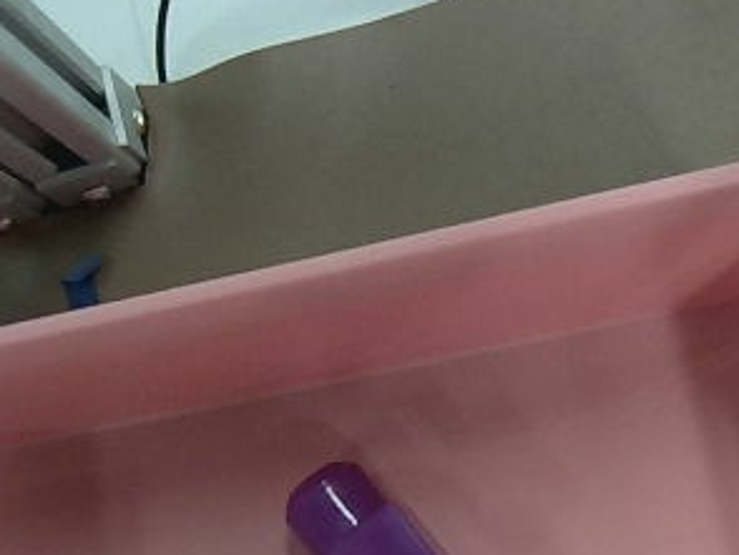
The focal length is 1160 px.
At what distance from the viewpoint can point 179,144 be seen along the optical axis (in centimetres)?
37.5

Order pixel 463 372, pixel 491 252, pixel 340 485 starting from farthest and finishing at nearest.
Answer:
pixel 463 372, pixel 340 485, pixel 491 252

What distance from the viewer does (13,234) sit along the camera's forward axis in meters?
0.379

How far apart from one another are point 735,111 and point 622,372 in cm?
8.6

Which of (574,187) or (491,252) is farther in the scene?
(574,187)

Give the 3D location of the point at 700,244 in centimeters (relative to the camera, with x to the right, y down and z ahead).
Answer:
(8.0, -0.8, 28.0)

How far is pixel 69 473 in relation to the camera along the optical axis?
1.181 ft

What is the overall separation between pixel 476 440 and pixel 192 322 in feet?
0.349

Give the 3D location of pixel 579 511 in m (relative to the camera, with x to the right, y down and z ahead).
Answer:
(0.061, 0.067, 0.330)

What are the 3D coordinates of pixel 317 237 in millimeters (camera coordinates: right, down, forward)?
(-16, -12, 362)

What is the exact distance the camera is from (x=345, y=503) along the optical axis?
1.037ft

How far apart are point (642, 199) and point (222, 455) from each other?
16.4 centimetres

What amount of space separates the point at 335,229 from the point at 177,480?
91mm

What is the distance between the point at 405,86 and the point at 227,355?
11.3cm

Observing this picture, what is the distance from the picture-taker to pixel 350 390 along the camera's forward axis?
0.350 meters

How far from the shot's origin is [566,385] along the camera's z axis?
33.9 cm

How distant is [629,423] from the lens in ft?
1.094

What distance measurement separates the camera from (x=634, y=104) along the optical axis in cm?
35.5

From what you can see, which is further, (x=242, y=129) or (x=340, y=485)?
(x=242, y=129)

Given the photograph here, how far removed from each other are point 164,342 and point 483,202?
11.8 centimetres

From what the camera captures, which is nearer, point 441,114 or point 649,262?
point 649,262

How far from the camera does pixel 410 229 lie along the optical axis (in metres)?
0.359

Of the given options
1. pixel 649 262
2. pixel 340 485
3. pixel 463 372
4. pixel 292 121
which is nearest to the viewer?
pixel 649 262
